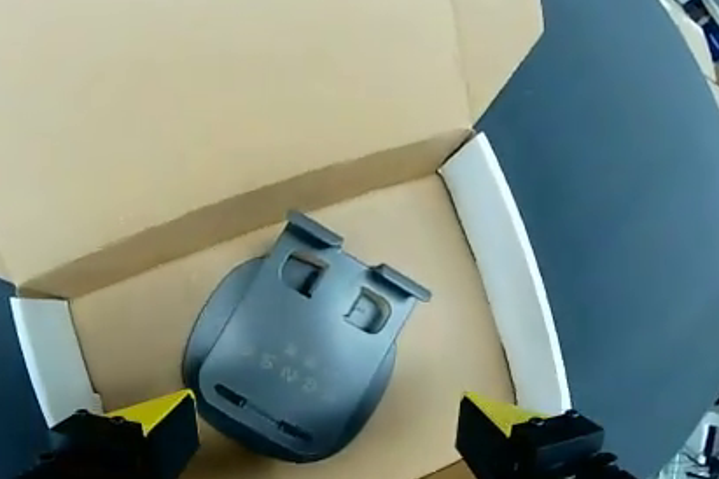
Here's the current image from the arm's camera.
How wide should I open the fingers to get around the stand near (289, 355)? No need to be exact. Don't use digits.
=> eight centimetres
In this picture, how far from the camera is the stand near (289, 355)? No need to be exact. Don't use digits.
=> thirteen centimetres
